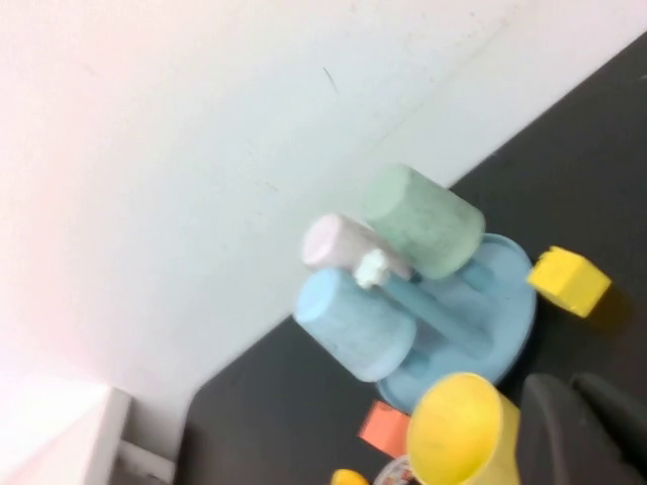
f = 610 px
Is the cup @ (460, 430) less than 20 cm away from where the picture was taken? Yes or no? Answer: no
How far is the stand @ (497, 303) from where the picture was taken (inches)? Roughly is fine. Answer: 21 in
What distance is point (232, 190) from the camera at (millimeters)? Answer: 706 mm
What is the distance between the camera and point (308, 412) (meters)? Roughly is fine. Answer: 0.68 m
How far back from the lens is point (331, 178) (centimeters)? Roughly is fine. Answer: 69 cm
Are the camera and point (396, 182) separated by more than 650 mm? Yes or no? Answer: no
